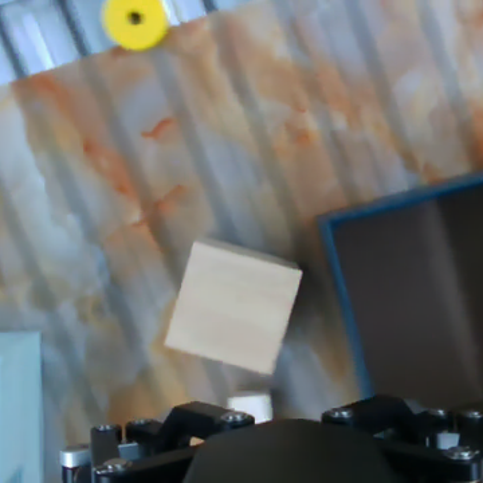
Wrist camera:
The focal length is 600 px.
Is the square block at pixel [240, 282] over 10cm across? no
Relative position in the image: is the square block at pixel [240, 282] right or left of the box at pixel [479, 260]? left
